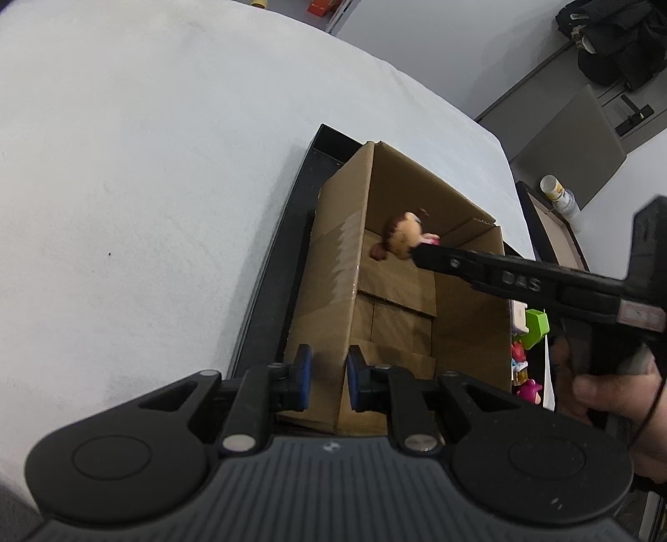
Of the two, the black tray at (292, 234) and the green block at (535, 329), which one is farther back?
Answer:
the green block
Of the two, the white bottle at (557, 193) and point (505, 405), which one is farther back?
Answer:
the white bottle at (557, 193)
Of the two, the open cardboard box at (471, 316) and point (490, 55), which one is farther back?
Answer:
point (490, 55)
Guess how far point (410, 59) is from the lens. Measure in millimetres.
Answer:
1267 mm
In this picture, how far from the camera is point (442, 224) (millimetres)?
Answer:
277 mm
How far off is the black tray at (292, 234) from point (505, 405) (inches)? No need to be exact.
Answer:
9 in
